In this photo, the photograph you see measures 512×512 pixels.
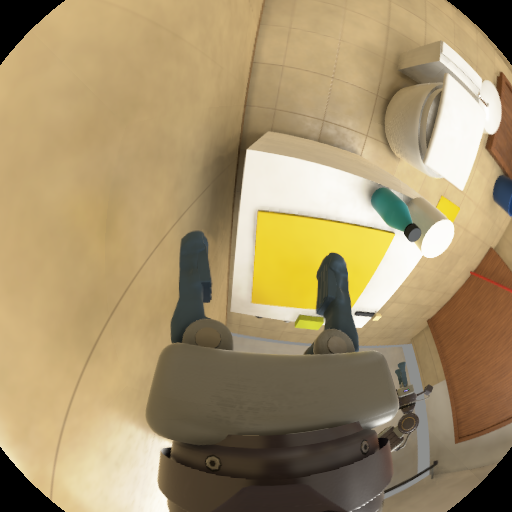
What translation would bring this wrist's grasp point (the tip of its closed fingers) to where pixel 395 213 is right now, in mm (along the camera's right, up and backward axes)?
(266, 82, -179)

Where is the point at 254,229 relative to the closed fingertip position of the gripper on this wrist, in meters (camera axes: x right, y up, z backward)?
(-0.010, 0.067, -0.368)

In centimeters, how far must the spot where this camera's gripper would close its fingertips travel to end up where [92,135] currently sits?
24.9

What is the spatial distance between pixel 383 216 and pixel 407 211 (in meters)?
0.056

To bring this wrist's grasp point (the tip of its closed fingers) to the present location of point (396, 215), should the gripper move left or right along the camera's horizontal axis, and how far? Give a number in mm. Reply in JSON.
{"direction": "right", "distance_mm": 267}

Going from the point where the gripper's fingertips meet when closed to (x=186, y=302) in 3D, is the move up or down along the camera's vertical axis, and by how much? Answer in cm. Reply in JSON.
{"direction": "down", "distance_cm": 2.0}

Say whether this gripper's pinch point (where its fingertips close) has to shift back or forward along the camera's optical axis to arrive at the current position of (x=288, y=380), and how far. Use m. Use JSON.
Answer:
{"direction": "back", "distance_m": 0.082}

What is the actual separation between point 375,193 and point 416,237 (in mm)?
153

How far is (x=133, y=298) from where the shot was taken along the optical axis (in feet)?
1.037

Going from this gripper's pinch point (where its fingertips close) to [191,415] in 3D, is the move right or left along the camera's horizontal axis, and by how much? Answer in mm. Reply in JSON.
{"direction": "left", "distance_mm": 20}

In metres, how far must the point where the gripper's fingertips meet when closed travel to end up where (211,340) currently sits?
0.072

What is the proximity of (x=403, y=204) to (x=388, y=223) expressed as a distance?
53 mm

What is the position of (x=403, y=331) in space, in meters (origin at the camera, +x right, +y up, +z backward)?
(2.432, -1.245, -2.346)

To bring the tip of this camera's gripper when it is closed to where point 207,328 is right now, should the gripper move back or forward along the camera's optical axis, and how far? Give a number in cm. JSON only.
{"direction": "back", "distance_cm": 5.9}

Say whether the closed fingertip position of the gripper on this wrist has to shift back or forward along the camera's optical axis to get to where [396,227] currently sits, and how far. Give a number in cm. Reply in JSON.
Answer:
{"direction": "forward", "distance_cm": 18.6}

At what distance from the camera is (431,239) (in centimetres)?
30.6

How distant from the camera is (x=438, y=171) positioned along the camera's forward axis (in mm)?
540

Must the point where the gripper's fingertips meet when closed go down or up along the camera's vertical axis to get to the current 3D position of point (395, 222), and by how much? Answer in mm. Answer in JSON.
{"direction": "up", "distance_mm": 65}

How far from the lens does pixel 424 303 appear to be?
1867 millimetres

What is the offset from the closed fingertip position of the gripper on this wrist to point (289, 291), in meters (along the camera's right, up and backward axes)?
(0.102, -0.116, -0.489)
